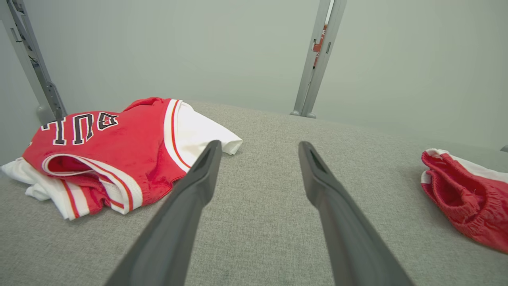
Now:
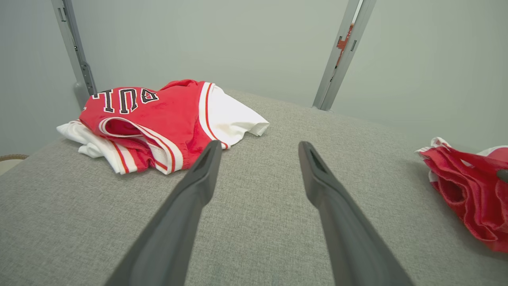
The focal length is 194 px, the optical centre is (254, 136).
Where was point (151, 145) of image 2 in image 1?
[103, 182]
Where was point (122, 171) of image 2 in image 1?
[71, 217]
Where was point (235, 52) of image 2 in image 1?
[210, 61]
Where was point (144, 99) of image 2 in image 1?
[101, 125]
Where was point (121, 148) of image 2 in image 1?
[72, 187]
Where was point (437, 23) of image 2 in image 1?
[407, 20]
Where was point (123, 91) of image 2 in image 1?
[78, 118]
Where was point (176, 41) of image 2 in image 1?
[146, 54]
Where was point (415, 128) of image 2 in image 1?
[395, 124]
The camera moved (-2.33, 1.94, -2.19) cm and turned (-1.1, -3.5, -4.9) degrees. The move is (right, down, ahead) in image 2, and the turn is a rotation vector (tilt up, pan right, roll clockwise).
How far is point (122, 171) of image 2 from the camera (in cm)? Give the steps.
In image 1: (71, 217)
Lens distortion: too large to triangulate
Depth: about 20.5 cm
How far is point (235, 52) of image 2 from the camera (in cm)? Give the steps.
In image 1: (210, 61)
Lens distortion: small
Without the rotation = (210, 61) rotated by (1.1, 3.5, 4.9) degrees = (229, 55)
Disparity in x = 229 - 235 = -6 px, too small to triangulate
Depth: about 70.5 cm
